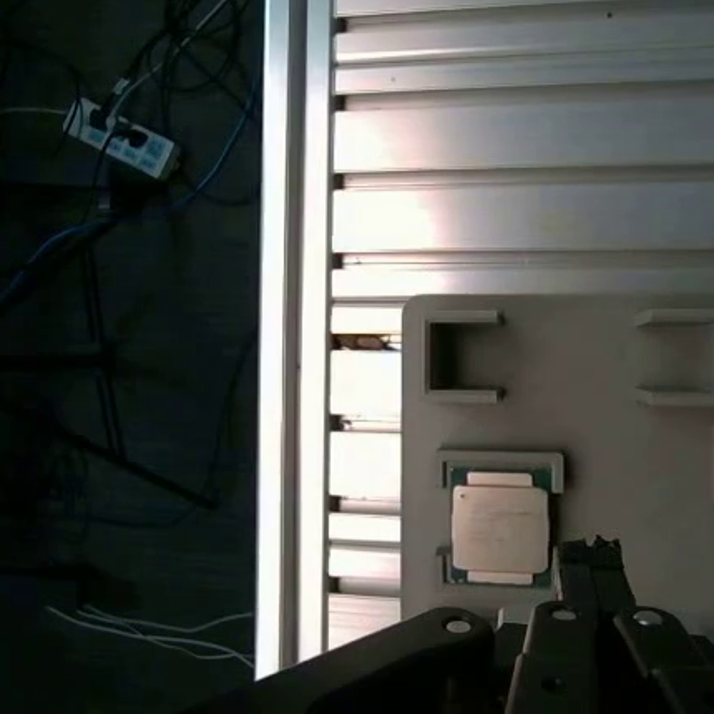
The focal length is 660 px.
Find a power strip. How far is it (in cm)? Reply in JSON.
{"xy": [156, 156], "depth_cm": 119.5}
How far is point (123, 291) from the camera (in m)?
1.224
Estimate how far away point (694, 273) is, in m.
0.297
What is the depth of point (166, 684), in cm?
119.5
